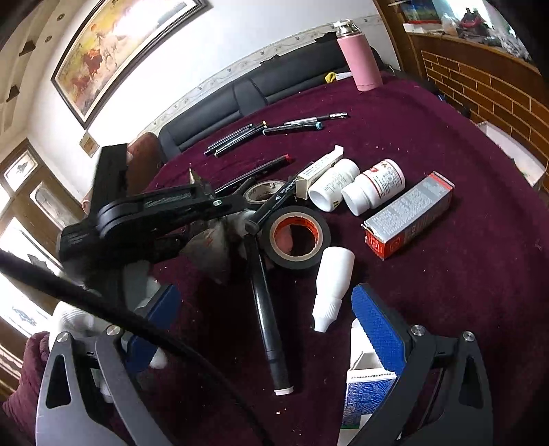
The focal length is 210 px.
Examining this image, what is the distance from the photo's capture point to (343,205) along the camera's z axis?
0.216 m

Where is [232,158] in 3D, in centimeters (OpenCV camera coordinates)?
(-7.1, -15.0, 45.6)

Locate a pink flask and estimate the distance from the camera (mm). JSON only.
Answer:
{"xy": [359, 58], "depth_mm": 321}

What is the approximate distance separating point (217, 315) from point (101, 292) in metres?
0.121

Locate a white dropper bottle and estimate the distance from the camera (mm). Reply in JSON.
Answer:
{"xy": [331, 288], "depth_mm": 147}

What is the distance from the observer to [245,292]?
0.206 metres

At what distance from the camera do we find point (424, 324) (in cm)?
10.6

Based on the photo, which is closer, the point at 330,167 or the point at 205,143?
the point at 330,167

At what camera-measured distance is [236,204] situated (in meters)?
0.205

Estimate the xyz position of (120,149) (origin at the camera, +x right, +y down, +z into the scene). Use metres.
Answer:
(-0.129, -0.069, 0.150)

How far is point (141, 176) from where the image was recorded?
1.516 m

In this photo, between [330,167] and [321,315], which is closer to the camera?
[321,315]

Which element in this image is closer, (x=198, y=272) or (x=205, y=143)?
(x=198, y=272)

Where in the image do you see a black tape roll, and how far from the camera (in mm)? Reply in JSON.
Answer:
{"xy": [295, 237], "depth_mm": 212}

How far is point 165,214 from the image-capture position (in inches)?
5.32

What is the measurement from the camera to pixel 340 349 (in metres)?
0.129

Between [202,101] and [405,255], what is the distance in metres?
1.708

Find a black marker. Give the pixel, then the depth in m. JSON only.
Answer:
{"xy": [266, 309], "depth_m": 0.157}

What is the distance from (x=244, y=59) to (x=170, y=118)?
0.863 metres

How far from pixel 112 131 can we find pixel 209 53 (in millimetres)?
1340

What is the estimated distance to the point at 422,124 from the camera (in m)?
0.226
